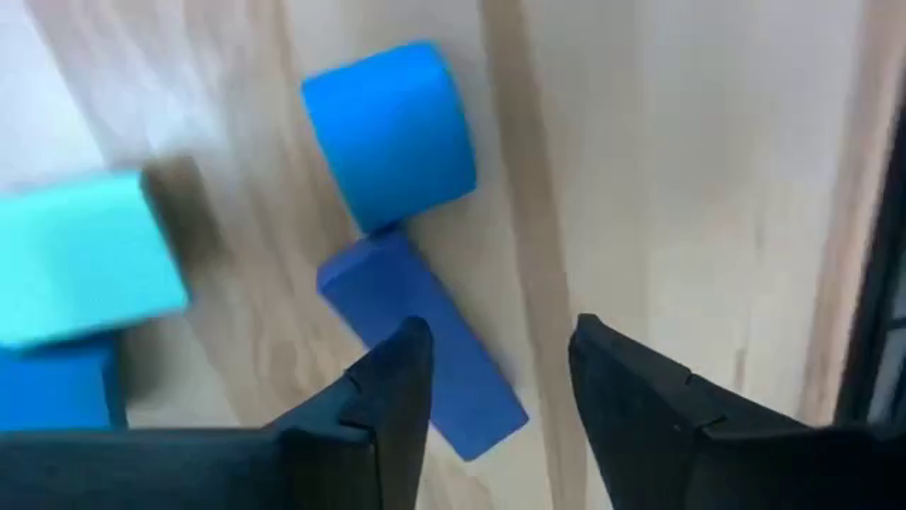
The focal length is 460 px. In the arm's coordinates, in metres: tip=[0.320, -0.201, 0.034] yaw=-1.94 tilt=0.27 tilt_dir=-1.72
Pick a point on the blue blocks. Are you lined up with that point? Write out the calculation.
Blue blocks: at (390, 135)
Going straight down, the gripper lands at: (467, 298)
Gap right in the picture ≈ -0.023 m
Gap up in the picture ≈ 0.048 m
Picture right, in the arm's axes = (cos(yaw), sin(yaw)) = (cos(-1.94), sin(-1.94)) = (-0.361, -0.933)
Picture up, in the arm's axes = (-sin(yaw), cos(yaw)) = (0.933, -0.361)
Move = gap right × picture right + gap up × picture up = -0.023 × (-0.361, -0.933) + 0.048 × (0.933, -0.361) = (0.053, 0.004) m
New position = tip + move = (0.320, -0.201) + (0.053, 0.004) = (0.373, -0.197) m
Length of the move = √(0.053² + 0.004²) = 0.053 m
Lined up (within 0.02 m)? 0.053 ≥ 0.02, so no
